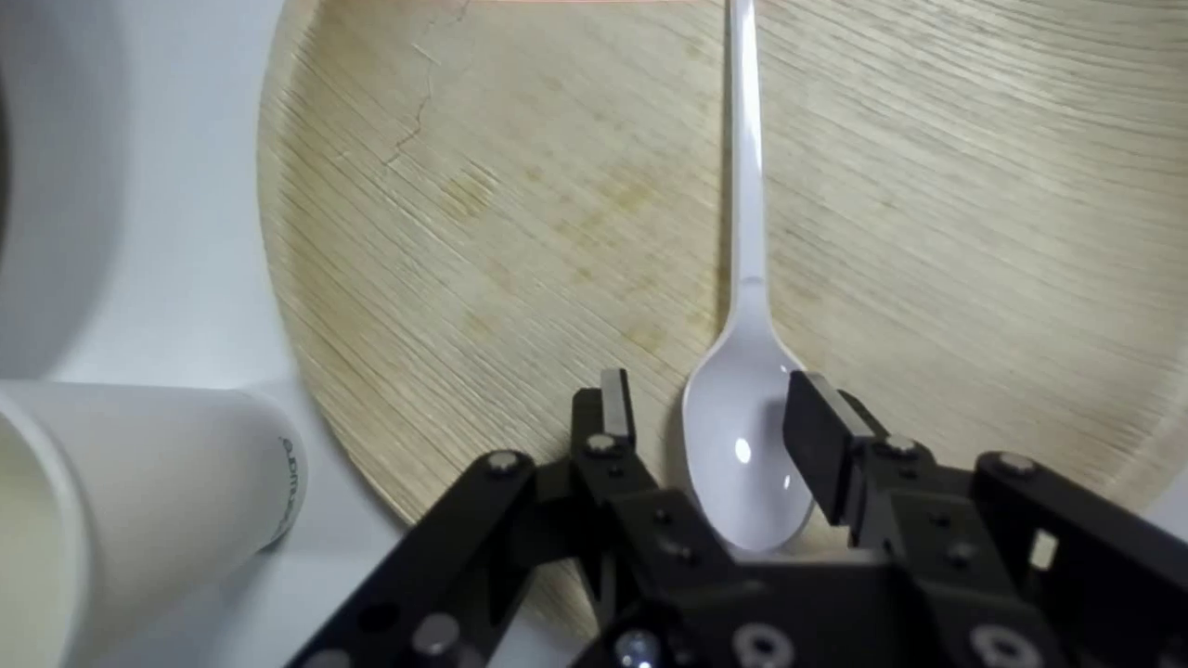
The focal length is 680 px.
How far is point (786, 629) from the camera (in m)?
0.08
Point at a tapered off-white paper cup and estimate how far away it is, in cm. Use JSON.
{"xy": [176, 465], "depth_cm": 15.8}
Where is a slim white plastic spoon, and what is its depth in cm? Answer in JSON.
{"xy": [751, 297], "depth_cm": 18.9}
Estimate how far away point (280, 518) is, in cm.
20.6
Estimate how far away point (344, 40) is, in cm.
18.5
